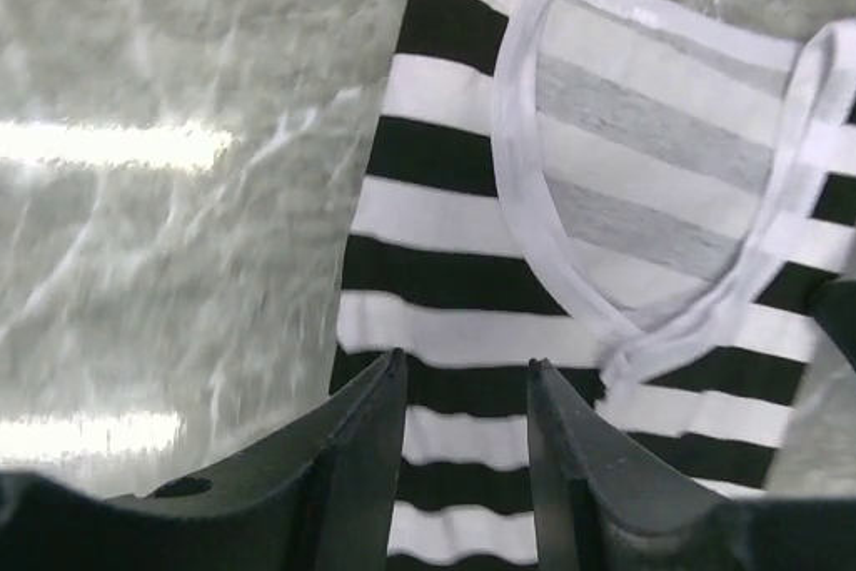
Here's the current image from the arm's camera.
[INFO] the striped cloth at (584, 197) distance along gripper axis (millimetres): 98
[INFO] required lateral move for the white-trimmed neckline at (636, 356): right
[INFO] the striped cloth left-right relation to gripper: right
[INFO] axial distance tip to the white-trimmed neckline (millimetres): 64
